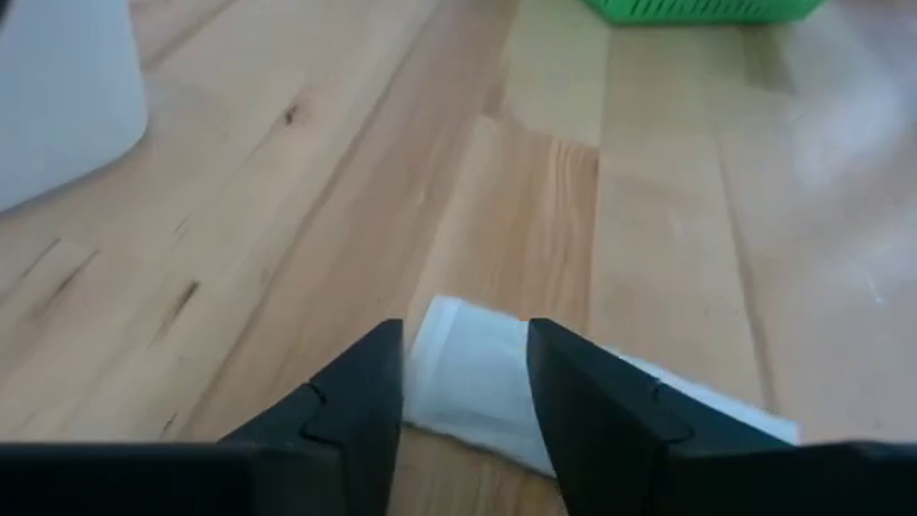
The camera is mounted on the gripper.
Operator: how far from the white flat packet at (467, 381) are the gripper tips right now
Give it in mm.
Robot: 10 millimetres
